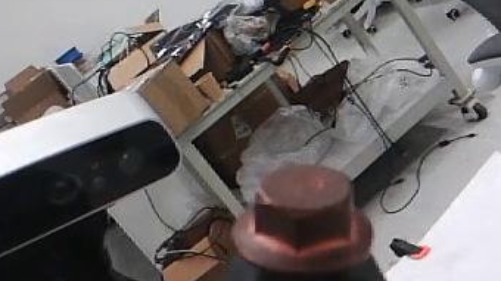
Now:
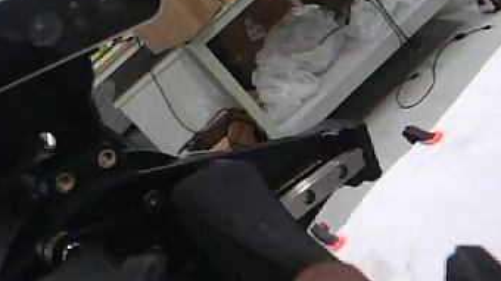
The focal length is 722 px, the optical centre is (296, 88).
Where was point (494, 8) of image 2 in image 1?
[477, 116]
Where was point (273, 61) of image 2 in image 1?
[258, 160]
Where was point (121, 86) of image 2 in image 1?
hidden
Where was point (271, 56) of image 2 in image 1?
[257, 155]
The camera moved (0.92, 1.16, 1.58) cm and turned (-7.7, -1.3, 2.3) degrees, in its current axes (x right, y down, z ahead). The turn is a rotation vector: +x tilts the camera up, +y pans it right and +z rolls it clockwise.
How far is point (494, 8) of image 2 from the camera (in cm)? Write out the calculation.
Match in image 1: (477, 116)
Lens distortion: small
With the camera's turn undone = (477, 116) rotated by (7.7, 1.3, -2.3) degrees = (494, 11)
Disparity in y = 11 - 8 = 3 px, too small to triangulate
Depth ~ 253.6 cm
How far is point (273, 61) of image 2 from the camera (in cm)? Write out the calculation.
Match in image 1: (258, 160)
Lens distortion: small
With the camera's turn undone = (258, 160) rotated by (7.7, 1.3, -2.3) degrees = (276, 64)
Disparity in x = 276 - 273 = 3 px, too small to triangulate
Depth ~ 262.2 cm
